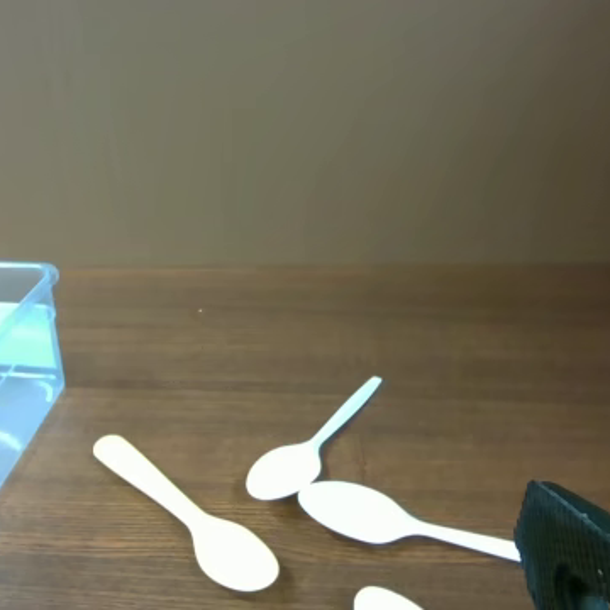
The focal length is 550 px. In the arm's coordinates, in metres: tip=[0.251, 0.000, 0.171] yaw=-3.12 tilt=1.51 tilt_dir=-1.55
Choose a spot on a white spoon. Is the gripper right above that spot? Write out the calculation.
White spoon: pixel (234, 558)
Where the gripper would land: below the picture
Gap right in the picture ≈ -0.012 m
Gap up in the picture ≈ 0.124 m
Picture right, in the arm's axes = (cos(yaw), sin(yaw)) = (cos(-3.12), sin(-3.12)) = (-1.000, -0.022)
Picture up, in the arm's axes = (-sin(yaw), cos(yaw)) = (0.022, -1.000)
Move = gap right · picture right + gap up · picture up = -0.012 · (-1.000, -0.022) + 0.124 · (0.022, -1.000) = (0.015, -0.124) m
Target = tip + move = (0.251, 0.000) + (0.015, -0.124) = (0.266, -0.124) m
Distance to move = √(0.015² + (-0.124)²) = 0.125 m
Lined up (within 0.02 m)? 0.125 ≥ 0.02, so no
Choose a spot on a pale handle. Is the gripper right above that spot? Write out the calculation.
Pale handle: pixel (122, 458)
Where the gripper would land: below the picture
Gap right in the picture ≈ -0.089 m
Gap up in the picture ≈ 0.203 m
Picture right, in the arm's axes = (cos(yaw), sin(yaw)) = (cos(-3.12), sin(-3.12)) = (-1.000, -0.022)
Picture up, in the arm's axes = (-sin(yaw), cos(yaw)) = (0.022, -1.000)
Move = gap right · picture right + gap up · picture up = -0.089 · (-1.000, -0.022) + 0.203 · (0.022, -1.000) = (0.093, -0.201) m
Target = tip + move = (0.251, 0.000) + (0.093, -0.201) = (0.344, -0.201) m
Distance to move = √(0.093² + (-0.201)²) = 0.221 m
Lined up (within 0.02 m)? 0.221 ≥ 0.02, so no
